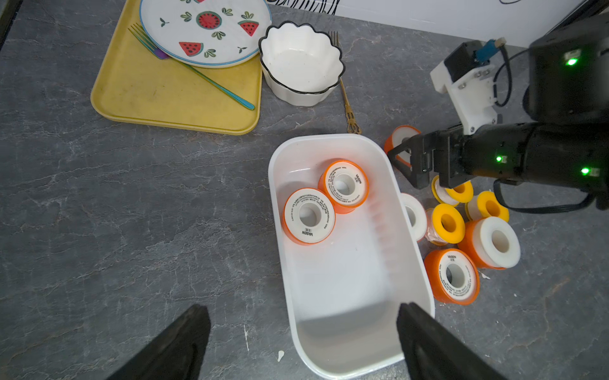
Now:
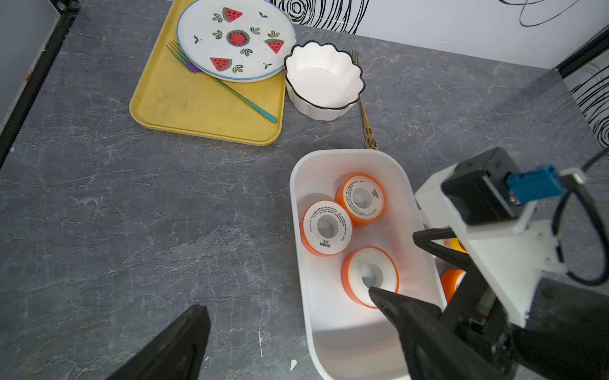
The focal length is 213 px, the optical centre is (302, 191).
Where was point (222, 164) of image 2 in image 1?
[198, 156]
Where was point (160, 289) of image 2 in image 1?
[137, 290]
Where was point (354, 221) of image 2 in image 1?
[337, 208]
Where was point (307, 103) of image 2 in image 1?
[285, 88]
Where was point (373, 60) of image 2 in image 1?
[353, 41]
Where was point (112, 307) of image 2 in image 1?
[85, 313]
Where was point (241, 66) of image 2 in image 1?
[213, 51]
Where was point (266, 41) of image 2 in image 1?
[240, 23]
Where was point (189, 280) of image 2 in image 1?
[168, 278]
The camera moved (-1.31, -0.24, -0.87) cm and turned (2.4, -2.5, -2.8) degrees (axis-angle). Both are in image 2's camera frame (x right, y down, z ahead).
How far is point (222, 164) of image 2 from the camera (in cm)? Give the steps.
In image 1: (198, 156)
Lens distortion: small
Without the rotation = (198, 156) rotated by (-2.4, 2.5, 2.8) degrees = (211, 161)
Parallax in x = 211 - 222 = -11 px
Pixels from centre = 211 - 302 = -91 px
Depth = (focal length · move right - pixels from centre · move ahead) / parallax = (213 · (-1.31) - (-91) · (-0.87)) / (-11) = (-279.03 - 79.17) / (-11) = -358.2 / (-11) = 32.6 cm
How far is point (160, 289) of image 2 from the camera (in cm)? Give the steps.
In image 1: (137, 290)
Lens distortion: small, but non-square pixels can throw off triangulation
Estimated depth ≈ 25.3 cm
